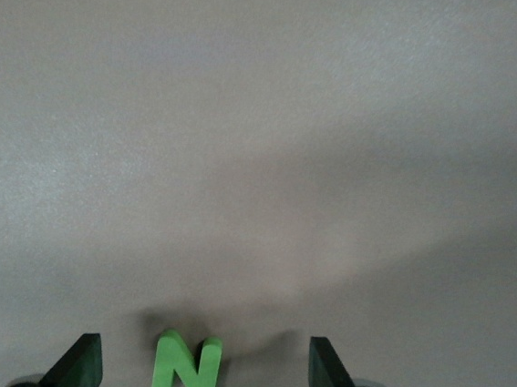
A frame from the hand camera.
how far is the small green letter off the gripper centerline, left or right?
Answer: left 14mm
